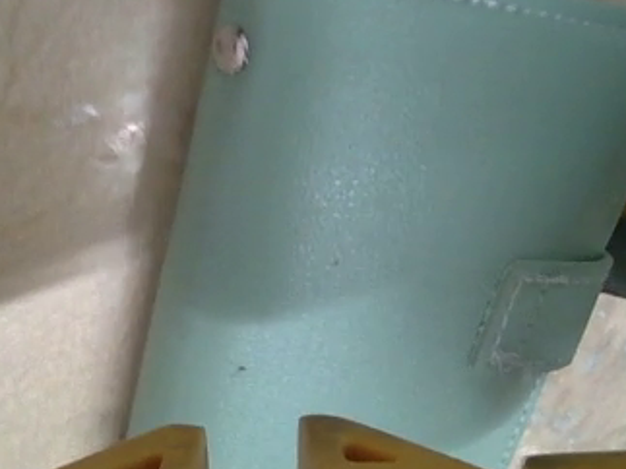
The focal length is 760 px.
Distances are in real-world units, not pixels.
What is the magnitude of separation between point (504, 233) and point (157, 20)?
2.48 inches

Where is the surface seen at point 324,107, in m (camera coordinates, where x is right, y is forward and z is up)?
(0.001, 0.103, 0.017)

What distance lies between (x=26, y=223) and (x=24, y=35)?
2.7 cm

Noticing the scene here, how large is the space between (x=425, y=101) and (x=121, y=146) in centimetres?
4.4

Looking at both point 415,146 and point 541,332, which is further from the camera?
point 541,332

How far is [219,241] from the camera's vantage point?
11.0 cm

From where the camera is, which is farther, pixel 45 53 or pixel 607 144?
pixel 607 144

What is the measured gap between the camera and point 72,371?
0.122m

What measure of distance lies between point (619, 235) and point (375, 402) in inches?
2.69

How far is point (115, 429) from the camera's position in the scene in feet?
0.433

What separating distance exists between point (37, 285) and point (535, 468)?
84 millimetres

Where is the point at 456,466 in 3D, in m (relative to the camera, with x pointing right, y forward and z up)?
(0.014, 0.080, -0.023)

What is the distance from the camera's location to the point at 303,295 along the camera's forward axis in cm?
11.3

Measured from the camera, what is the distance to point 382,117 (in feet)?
0.343

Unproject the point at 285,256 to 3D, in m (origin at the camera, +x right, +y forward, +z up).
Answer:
(-0.004, 0.110, -0.003)

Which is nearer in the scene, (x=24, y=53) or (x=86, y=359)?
(x=24, y=53)

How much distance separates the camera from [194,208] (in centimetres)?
10.9

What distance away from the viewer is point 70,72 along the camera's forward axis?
99 mm

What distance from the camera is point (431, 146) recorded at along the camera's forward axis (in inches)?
4.32

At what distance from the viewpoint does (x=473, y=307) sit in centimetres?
12.7

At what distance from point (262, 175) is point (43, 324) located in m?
0.042
